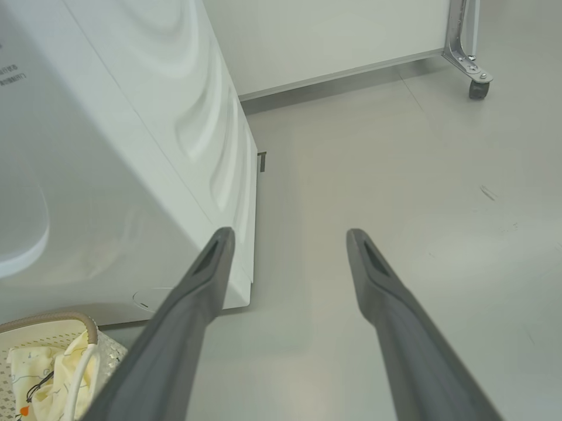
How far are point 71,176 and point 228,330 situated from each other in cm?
32.3

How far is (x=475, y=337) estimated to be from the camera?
1.231 feet

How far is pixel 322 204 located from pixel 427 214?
0.624 feet

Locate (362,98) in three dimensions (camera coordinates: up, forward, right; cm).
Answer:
(31.1, 79.9, 22.4)

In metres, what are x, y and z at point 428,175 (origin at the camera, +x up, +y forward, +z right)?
(0.069, 0.573, 0.290)

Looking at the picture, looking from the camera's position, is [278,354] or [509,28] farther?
[509,28]

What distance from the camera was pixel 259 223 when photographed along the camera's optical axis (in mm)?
584

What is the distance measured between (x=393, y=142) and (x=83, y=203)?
606 mm

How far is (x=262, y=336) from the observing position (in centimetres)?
43.5

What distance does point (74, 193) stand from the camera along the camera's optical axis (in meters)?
0.24

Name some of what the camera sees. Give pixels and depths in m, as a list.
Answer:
- washing machine [98,145]: 0.209 m
- pale panel [326,35]: 0.684 m
- wheeled metal leg [469,64]: 0.694 m

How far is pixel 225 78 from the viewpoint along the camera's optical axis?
0.53 meters

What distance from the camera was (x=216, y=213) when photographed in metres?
0.38

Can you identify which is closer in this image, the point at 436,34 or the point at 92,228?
the point at 92,228

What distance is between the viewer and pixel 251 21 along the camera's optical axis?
64.3cm

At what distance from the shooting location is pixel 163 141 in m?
0.28

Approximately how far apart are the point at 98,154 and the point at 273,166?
19.61 inches
